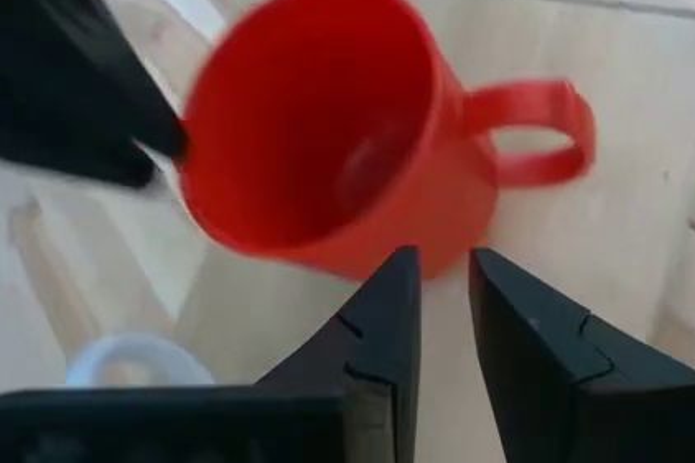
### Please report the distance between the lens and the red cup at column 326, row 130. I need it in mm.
209

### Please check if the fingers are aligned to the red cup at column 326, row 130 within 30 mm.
no

